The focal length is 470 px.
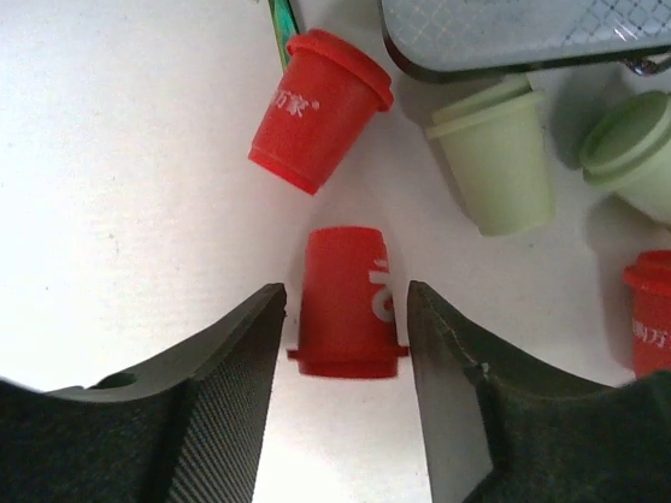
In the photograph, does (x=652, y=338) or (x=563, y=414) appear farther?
(x=652, y=338)

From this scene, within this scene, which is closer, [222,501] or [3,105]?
[222,501]

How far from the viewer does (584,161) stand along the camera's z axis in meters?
0.15

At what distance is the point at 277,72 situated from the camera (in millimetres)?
162

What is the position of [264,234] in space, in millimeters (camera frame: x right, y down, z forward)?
(-24, -6, 162)

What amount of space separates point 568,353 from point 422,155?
0.09 m

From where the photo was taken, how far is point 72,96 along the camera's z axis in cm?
16.3

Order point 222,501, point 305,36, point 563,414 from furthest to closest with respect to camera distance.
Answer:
point 305,36, point 222,501, point 563,414

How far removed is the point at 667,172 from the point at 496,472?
118 millimetres

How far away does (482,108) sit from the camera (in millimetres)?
133

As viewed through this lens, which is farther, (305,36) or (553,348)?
(553,348)

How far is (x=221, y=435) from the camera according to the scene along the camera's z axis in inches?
3.27

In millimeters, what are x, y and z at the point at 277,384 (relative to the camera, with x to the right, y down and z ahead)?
(-20, 45, 162)

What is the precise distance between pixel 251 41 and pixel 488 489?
0.15m

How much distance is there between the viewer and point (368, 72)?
0.13 metres

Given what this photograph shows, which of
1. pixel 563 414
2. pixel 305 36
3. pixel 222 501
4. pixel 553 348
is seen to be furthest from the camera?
pixel 553 348

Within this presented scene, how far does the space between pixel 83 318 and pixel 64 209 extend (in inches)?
1.48

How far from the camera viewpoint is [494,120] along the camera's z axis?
13.1 cm

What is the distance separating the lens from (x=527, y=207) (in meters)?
0.14

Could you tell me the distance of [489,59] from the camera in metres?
0.11

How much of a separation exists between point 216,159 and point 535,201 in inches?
4.11

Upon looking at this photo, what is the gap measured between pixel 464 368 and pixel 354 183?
0.09m

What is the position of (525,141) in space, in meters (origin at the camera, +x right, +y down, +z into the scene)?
(0.054, -0.031, 0.132)
